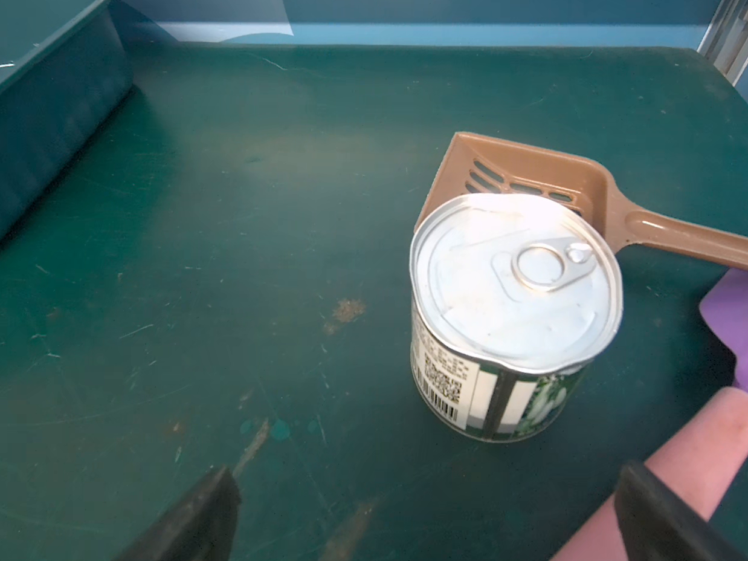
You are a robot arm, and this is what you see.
- Jaw opening for the can? Roughly is fine.
- The estimated width of the can is 7 cm.
- Estimate the camera's range to the can. Roughly is fine.
- The distance between the lens and the can is 15 cm.
